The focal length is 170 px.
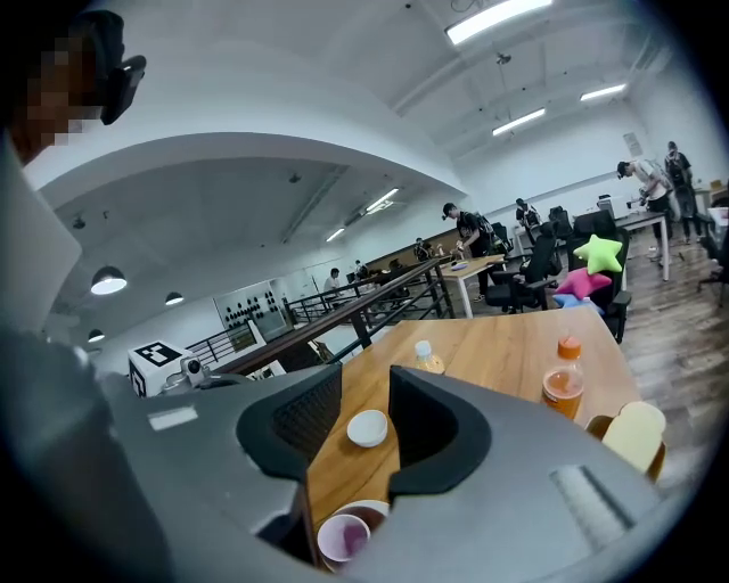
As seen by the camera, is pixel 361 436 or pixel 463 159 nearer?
pixel 361 436

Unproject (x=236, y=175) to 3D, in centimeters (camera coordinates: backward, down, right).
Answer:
(-235.1, -195.4, -228.3)

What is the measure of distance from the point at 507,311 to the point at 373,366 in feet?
5.679

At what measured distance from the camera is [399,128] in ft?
6.701

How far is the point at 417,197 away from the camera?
5247mm

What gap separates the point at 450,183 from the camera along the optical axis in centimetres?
299.0

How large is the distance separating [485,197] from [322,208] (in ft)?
15.855

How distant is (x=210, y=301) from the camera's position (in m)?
4.720

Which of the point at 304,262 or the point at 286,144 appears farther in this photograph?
the point at 304,262

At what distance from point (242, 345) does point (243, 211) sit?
16.071 ft

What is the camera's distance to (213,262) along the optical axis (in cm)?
470.9

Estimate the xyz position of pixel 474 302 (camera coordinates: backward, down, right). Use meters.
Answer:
(-2.813, 0.311, 1.998)

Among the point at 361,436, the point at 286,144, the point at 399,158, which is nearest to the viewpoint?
the point at 361,436

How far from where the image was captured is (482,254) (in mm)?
2264

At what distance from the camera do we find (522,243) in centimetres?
354.4

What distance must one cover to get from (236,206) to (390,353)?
444.3 cm

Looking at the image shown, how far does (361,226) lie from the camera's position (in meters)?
6.384

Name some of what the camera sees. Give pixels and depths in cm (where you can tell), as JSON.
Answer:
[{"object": "cup", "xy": [345, 539]}, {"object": "small white bowl", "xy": [367, 429], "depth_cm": 35.4}]
